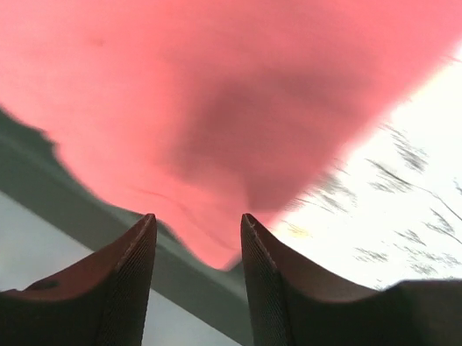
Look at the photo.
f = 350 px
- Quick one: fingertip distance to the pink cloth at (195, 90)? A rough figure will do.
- About 6 cm.
